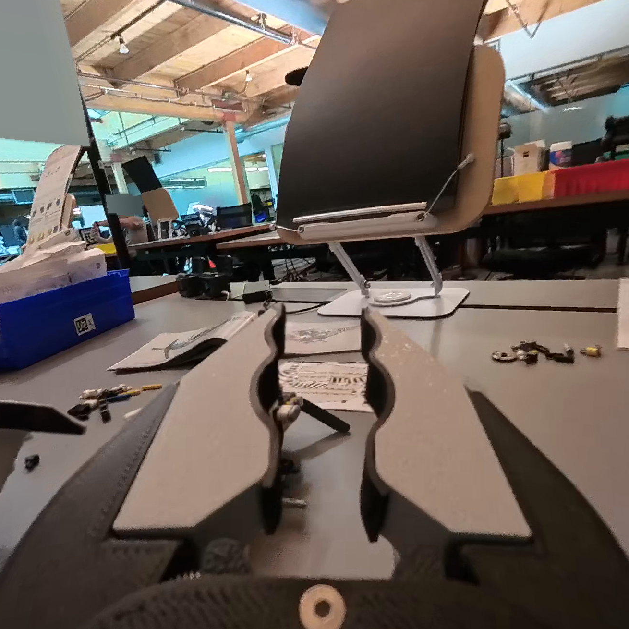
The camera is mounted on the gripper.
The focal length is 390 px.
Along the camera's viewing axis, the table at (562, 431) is 260 millimetres out.
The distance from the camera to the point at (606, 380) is 316 millimetres.
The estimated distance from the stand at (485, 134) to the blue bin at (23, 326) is 695 millimetres.
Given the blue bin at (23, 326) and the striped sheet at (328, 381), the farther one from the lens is the blue bin.
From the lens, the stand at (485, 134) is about 477 millimetres away.
